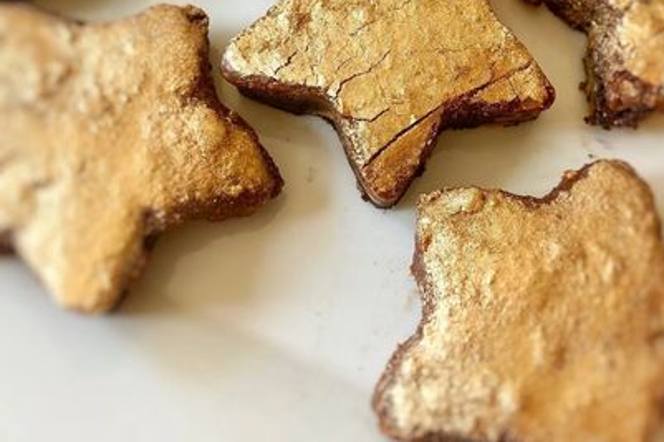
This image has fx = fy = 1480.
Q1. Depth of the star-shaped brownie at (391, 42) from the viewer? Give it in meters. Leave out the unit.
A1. 0.32

